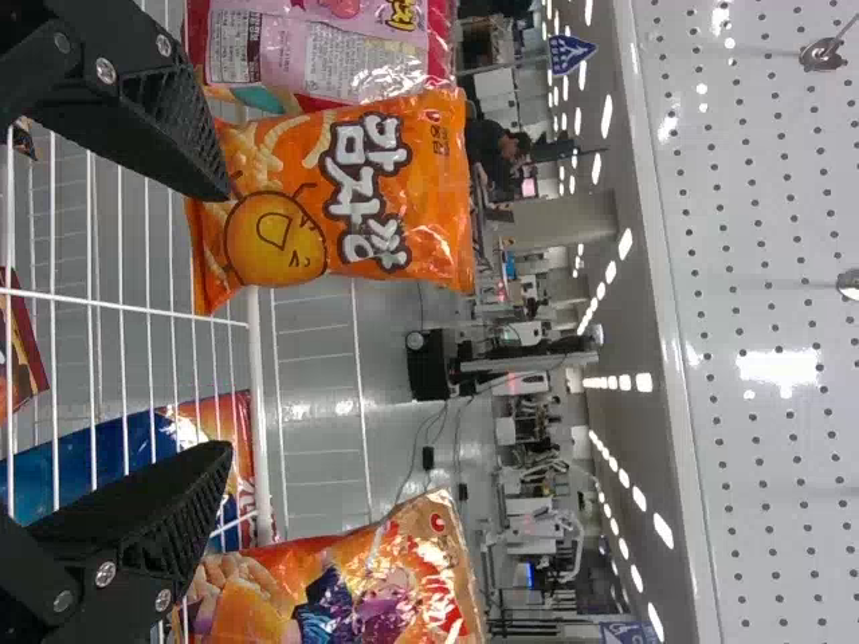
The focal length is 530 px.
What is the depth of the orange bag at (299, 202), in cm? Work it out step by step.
True size ≈ 21.9 cm
Edge pixels: (186, 212), (467, 189)
Size in the image = √((467 − 186)² + (212 − 189)²) = 282 px
Distance from the camera = focal length × true size ÷ size in the image = 530 × 21.9 ÷ 282 = 41.2 cm
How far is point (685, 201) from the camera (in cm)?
40.0
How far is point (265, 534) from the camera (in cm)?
44.8
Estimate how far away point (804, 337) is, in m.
0.377
